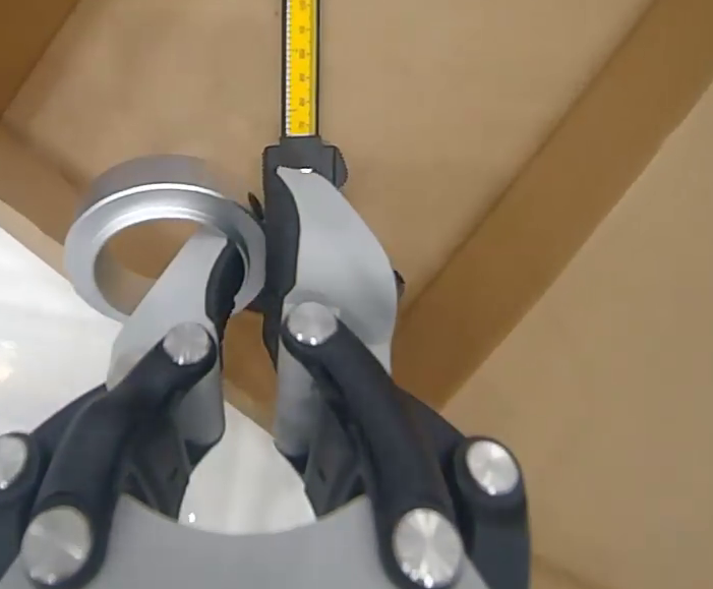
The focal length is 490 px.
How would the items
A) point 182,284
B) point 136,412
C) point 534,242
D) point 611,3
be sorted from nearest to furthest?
point 136,412, point 182,284, point 534,242, point 611,3

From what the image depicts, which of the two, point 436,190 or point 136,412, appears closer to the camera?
point 136,412

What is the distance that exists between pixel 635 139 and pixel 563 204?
0.030 meters

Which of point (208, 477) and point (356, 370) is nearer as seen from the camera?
point (356, 370)

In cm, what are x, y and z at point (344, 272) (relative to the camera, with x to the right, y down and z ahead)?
(-0.2, -0.5, 10.3)

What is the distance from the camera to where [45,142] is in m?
0.189

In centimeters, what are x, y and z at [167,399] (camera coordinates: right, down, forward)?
(-3.1, 1.8, 7.9)

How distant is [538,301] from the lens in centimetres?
17.0

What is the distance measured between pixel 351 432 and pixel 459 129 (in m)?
0.171

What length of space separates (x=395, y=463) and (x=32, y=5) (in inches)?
8.04

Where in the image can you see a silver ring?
(159, 186)

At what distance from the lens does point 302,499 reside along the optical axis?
251mm

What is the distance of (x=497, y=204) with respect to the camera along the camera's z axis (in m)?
0.221

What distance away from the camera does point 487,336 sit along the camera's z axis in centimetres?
17.7

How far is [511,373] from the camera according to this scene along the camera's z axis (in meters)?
0.173

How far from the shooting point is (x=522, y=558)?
2.85 inches

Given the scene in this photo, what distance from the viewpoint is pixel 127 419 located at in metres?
0.073

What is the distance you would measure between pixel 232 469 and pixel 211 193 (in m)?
0.174
